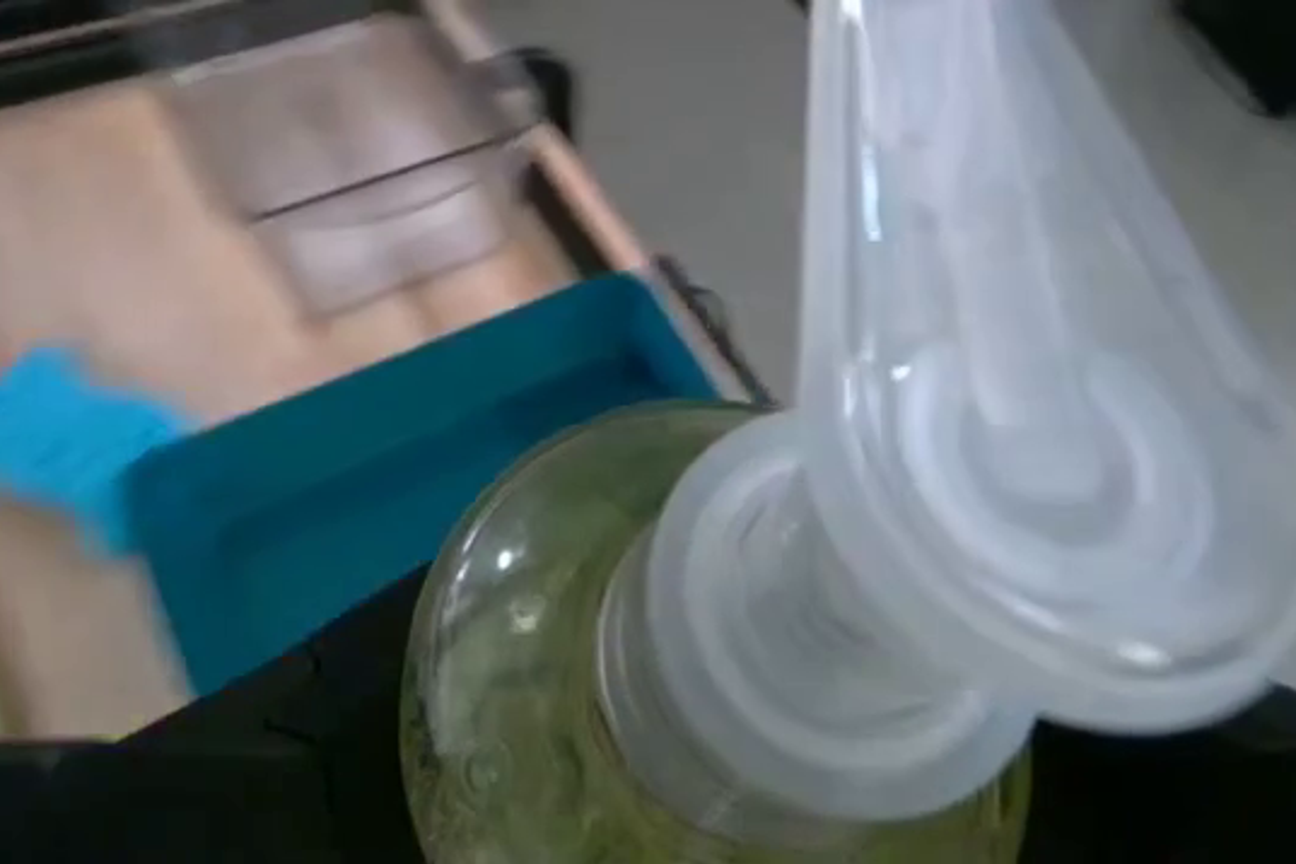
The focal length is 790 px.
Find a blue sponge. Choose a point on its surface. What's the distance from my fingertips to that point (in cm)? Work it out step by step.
Where the fingertips would meet: at (719, 569), depth ≈ 10.9 cm
Blue sponge: at (42, 438), depth ≈ 36.3 cm
Forward = object depth − fingertip depth = 36.3 − 10.9 = 25.4 cm
Right of the fingertips ≈ -29.2 cm
Down from the fingertips ≈ -1.7 cm
Distance = √(forward² + right² + down²) = √(25.4² + (-29.2)² + (-1.7)²) = 38.7 cm
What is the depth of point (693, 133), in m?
1.740
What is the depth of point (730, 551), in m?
0.065
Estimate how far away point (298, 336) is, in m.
0.425
